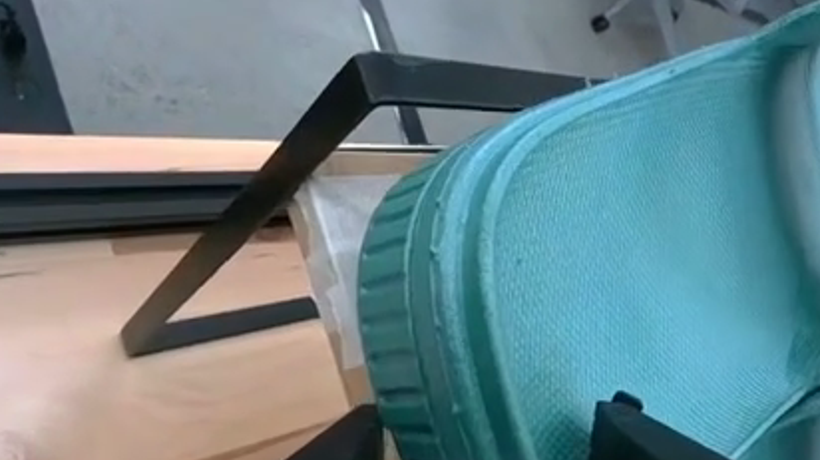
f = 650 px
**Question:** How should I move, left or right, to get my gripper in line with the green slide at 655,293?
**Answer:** right

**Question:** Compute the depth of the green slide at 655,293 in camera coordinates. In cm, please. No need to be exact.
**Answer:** 14

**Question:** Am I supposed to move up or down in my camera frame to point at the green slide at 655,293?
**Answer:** up

